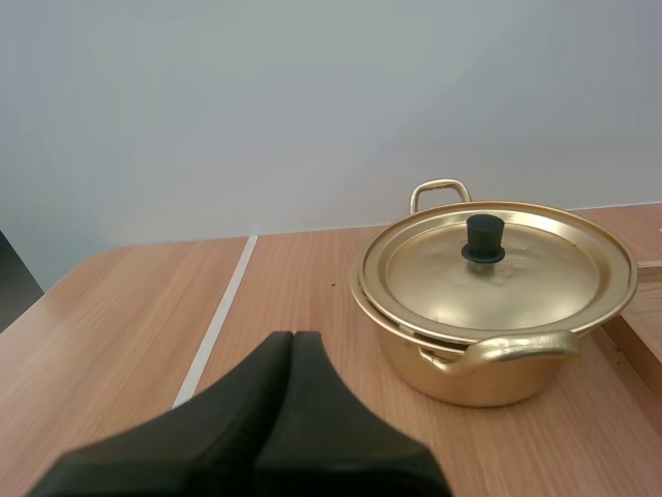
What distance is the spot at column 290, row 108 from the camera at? 16.4 inches.
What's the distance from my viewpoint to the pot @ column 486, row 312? Roughly 8.9 inches.
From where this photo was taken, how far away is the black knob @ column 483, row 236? Maybe 10.0 inches.
